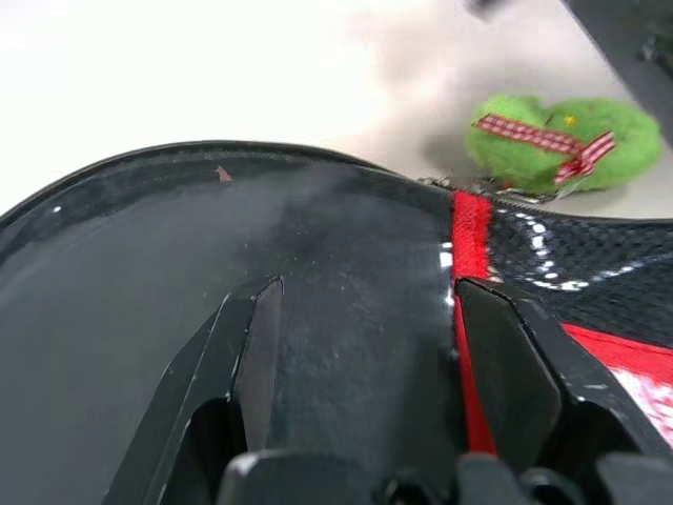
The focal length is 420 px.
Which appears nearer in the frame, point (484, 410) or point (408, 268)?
point (484, 410)

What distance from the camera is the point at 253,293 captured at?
0.287 feet

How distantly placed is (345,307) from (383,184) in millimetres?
46

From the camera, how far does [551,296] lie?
12.0 centimetres

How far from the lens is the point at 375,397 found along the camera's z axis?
10.6 cm

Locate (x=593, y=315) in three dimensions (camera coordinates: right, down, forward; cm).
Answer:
(7.0, 1.7, 11.3)

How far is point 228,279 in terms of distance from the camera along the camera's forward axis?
130 millimetres

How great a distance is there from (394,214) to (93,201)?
0.10m

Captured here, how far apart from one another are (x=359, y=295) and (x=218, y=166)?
0.231 feet

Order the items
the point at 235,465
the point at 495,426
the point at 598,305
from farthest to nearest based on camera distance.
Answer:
the point at 598,305
the point at 495,426
the point at 235,465

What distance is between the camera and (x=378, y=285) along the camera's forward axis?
125 mm

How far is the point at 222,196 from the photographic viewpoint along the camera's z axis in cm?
14.8

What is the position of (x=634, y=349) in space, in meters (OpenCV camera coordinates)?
(0.072, 0.023, 0.099)

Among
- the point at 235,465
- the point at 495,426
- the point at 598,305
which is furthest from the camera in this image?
the point at 598,305

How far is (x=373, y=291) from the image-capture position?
0.12 meters

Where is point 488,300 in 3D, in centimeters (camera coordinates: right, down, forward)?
(3.3, 1.0, 8.9)

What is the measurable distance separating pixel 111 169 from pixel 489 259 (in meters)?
0.13

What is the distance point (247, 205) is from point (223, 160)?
2.0cm

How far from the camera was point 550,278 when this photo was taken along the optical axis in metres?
0.12

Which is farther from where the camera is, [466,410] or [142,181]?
[142,181]

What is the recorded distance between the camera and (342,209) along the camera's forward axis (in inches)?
5.54

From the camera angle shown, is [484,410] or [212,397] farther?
[484,410]
